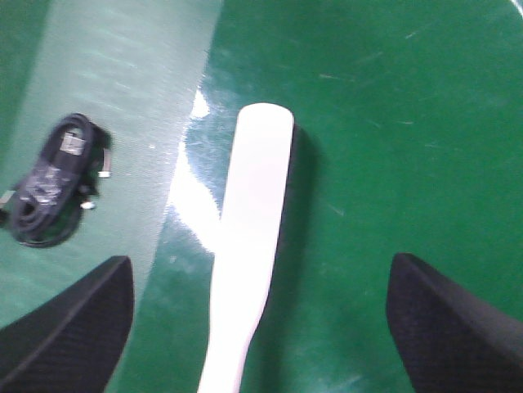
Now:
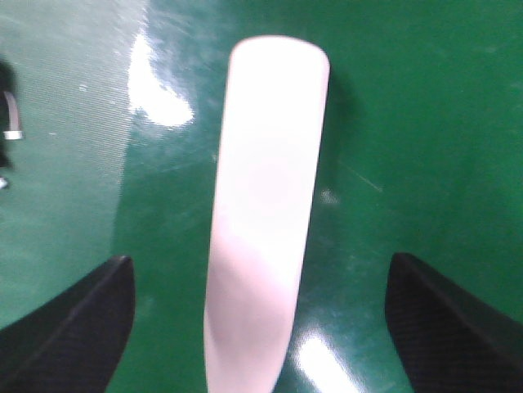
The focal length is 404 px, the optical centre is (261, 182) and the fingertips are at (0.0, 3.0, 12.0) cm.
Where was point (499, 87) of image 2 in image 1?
[417, 145]
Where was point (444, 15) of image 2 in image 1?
[378, 102]
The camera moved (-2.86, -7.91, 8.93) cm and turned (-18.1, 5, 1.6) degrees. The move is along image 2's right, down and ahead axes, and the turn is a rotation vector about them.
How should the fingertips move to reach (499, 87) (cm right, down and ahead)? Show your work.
Match in image 1: (417, 145)
Lens distortion: small
Corrected for the turn = (417, 145) rotated by (18.1, -5, -1.6) degrees = (386, 7)
Shift in x = 386 − 499 = -113 px
Pixels from centre = 386 − 261 = 125 px
Depth = (focal length × move right − pixels from centre × move ahead) / shift = (404 × (-2.86) − 125 × 8.93) / (-113) = (-1155.44 − 1116.25) / (-113) = -2271.69 / (-113) = 20.1 cm
Right of the camera = (x − centre x) × depth / focal length = (499 − 261) × 20.1 / 404 = 11.8 cm
Down from the camera = (y − centre y) × depth / focal length = (87 − 182) × 20.1 / 404 = -4.7 cm
From the fingertips = (right, down, depth) − fingertips = (11.8, -4.7, 20.1) − (0.0, 3.0, 12.0) = (11.8, -7.7, 8.1) cm
Would the fingertips close on that exact spot? no
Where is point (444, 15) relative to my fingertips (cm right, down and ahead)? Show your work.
Match in image 1: (378, 102)
Lens distortion: small
Corrected for the turn = (378, 102) rotated by (18.1, -5, -1.6) degrees = (348, -44)
Shift in x = 348 − 444 = -96 px
Pixels from centre = 348 − 261 = 87 px
Depth = (focal length × move right − pixels from centre × move ahead) / shift = (404 × (-2.86) − 87 × 8.93) / (-96) = (-1155.44 − 776.91) / (-96) = -1932.35 / (-96) = 20.1 cm
Right of the camera = (x − centre x) × depth / focal length = (444 − 261) × 20.1 / 404 = 9.1 cm
Down from the camera = (y − centre y) × depth / focal length = (15 − 182) × 20.1 / 404 = -8.3 cm
From the fingertips = (right, down, depth) − fingertips = (9.1, -8.3, 20.1) − (0.0, 3.0, 12.0) = (9.1, -11.3, 8.1) cm
Would the fingertips close on that exact spot? no
